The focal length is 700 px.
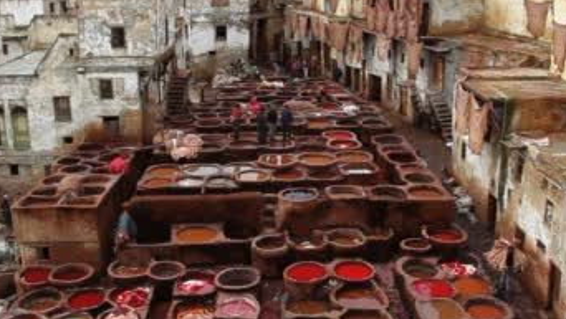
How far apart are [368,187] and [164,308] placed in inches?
289

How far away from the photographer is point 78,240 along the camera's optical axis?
1996cm

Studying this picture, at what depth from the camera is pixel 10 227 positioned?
2457 cm

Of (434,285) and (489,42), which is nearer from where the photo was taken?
(434,285)

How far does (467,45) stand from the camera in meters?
27.9

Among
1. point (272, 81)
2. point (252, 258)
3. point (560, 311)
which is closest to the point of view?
point (560, 311)

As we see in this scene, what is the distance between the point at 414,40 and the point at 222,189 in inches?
519

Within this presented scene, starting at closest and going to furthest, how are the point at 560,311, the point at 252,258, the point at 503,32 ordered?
the point at 560,311 → the point at 252,258 → the point at 503,32

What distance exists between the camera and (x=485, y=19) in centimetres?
3110

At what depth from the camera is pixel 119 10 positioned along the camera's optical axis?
2646 cm

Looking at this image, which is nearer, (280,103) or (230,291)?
(230,291)

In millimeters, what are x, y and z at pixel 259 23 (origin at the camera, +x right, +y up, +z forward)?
(-1668, 9424, 48153)

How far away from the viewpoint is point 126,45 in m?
26.8

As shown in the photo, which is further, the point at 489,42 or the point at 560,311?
the point at 489,42

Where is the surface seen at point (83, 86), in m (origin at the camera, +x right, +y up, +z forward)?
(-7.67, 2.80, 26.76)

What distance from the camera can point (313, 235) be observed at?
20.4 m

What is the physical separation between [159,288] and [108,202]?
377 cm

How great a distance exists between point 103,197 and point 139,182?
2180mm

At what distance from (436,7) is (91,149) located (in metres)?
15.8

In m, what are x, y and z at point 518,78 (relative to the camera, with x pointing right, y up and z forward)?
(7.58, 2.61, 22.37)

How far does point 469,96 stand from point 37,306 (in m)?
14.0

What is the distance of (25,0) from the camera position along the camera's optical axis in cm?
4133

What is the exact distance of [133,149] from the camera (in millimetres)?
25504
